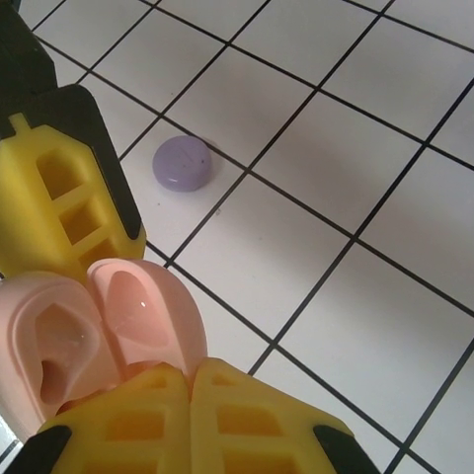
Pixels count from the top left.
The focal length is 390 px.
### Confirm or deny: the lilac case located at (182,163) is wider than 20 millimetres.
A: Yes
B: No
A

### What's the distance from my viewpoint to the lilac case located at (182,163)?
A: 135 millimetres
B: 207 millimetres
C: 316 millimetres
C

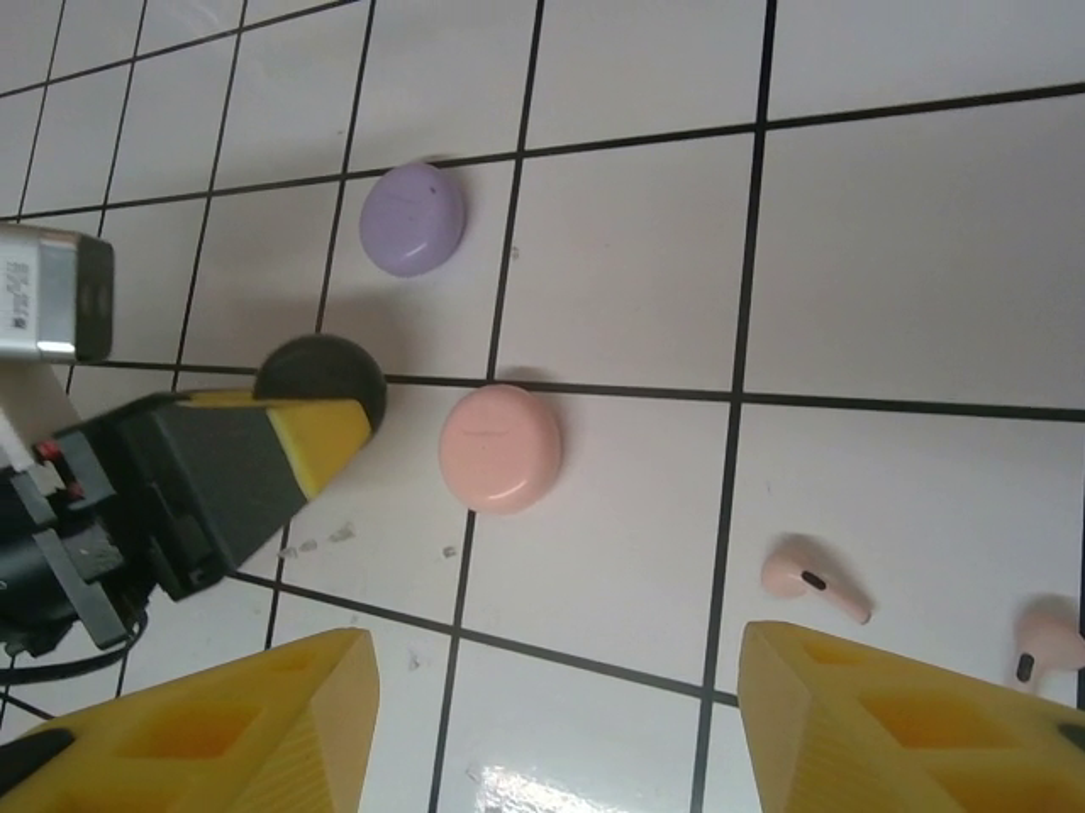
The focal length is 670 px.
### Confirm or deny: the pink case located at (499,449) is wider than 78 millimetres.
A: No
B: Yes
A

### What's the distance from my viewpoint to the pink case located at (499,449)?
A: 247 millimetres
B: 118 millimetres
A

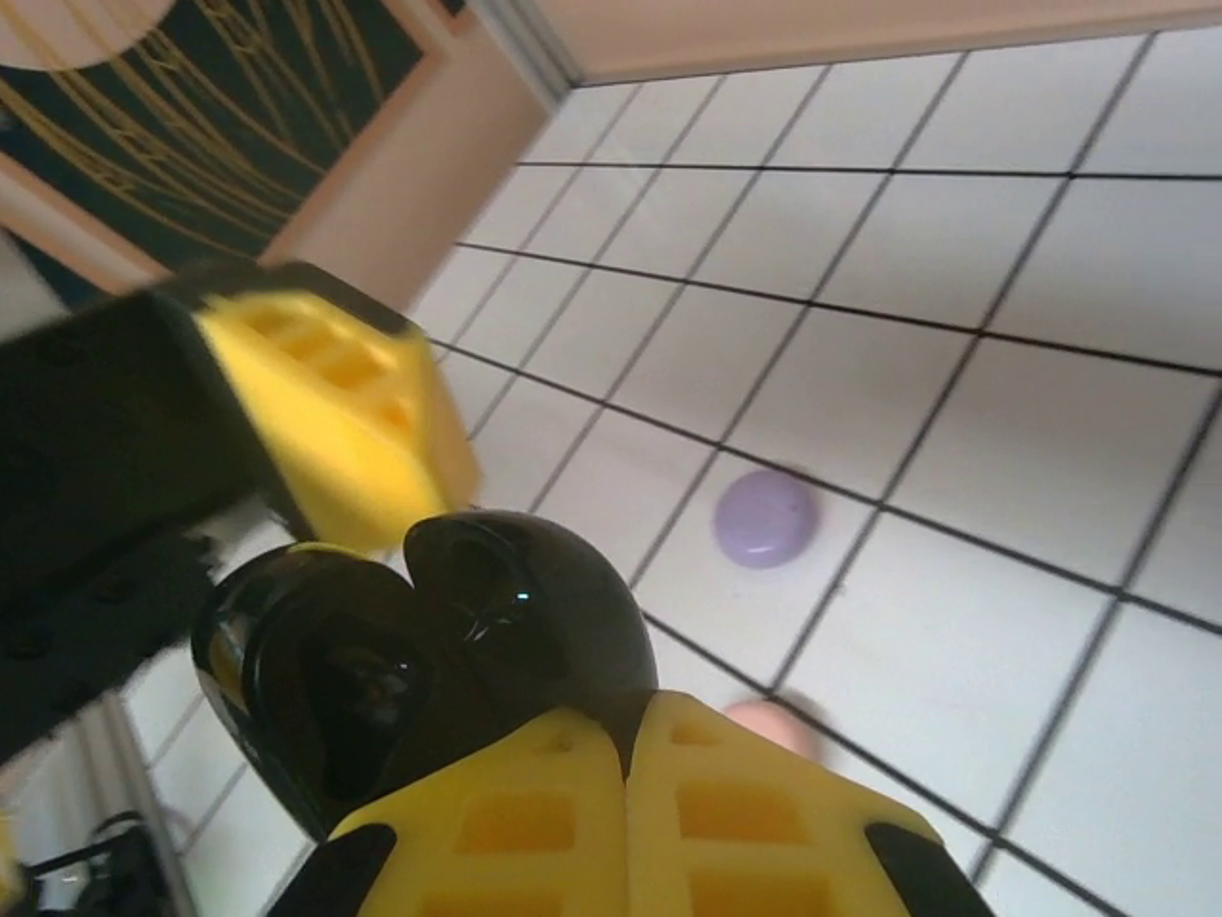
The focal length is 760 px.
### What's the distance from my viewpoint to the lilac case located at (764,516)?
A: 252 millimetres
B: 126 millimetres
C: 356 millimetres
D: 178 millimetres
C

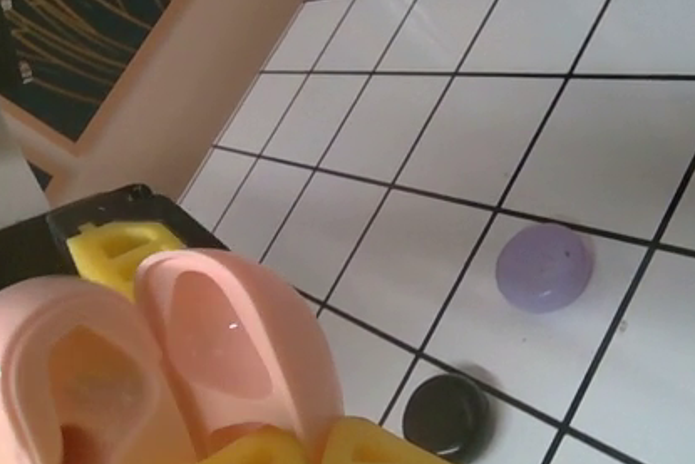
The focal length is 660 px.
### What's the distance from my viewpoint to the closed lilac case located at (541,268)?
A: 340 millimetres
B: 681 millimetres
A

